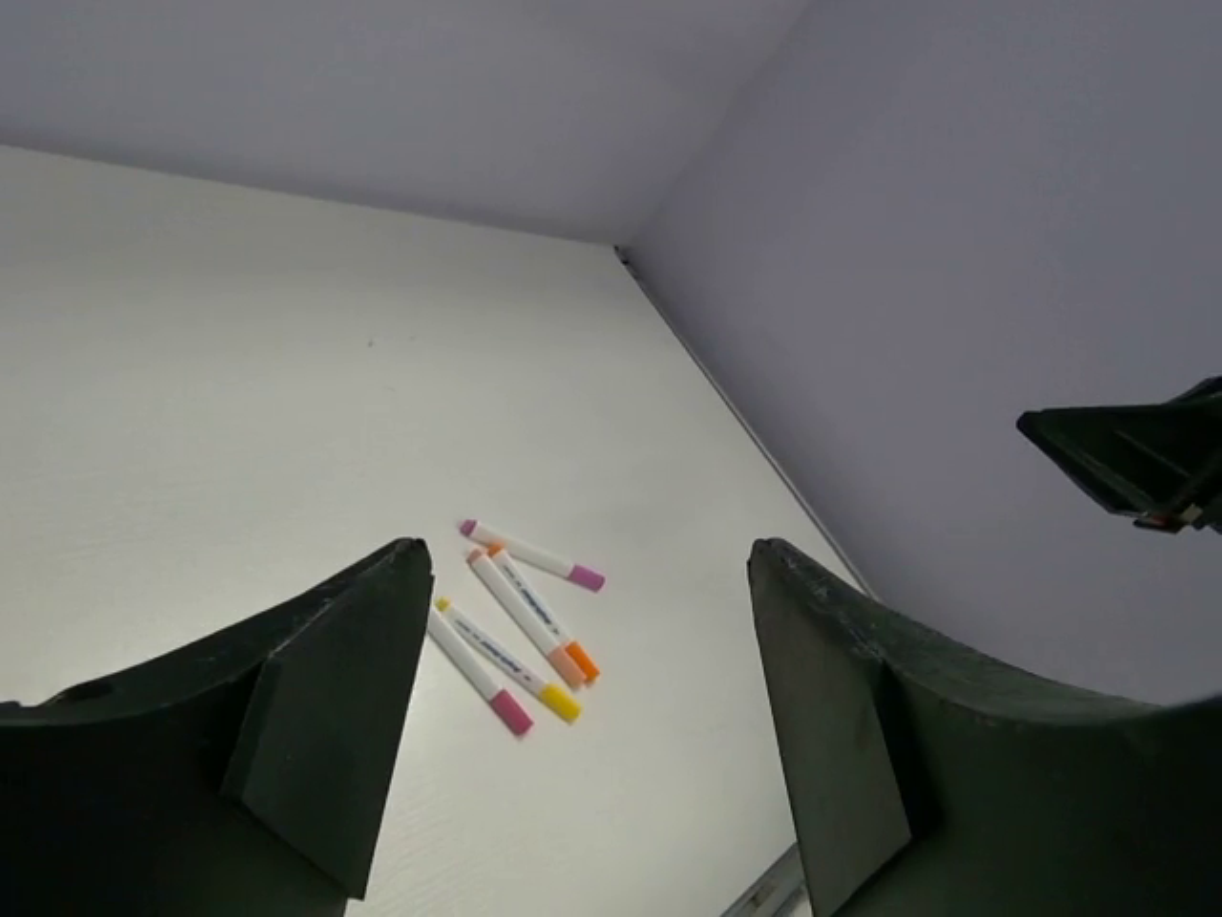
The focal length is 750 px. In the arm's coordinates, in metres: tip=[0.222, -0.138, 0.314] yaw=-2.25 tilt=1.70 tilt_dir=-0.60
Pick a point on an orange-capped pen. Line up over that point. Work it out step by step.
Orange-capped pen: at (499, 553)
Where the gripper would land: below the image
Error right in the image ≈ 0.100 m
Error up in the image ≈ 0.268 m
Image right, in the arm's axes = (cos(yaw), sin(yaw)) = (cos(-2.25), sin(-2.25)) = (-0.628, -0.778)
Image up, in the arm's axes = (-sin(yaw), cos(yaw)) = (0.778, -0.628)
Move = error right × image right + error up × image up = 0.100 × (-0.628, -0.778) + 0.268 × (0.778, -0.628) = (0.146, -0.246) m
Target = tip + move = (0.222, -0.138) + (0.146, -0.246) = (0.368, -0.384) m
Distance to move = √(0.146² + (-0.246)²) = 0.286 m
Lined up before the move (within 0.02 m)? 0.286 ≥ 0.02, so no
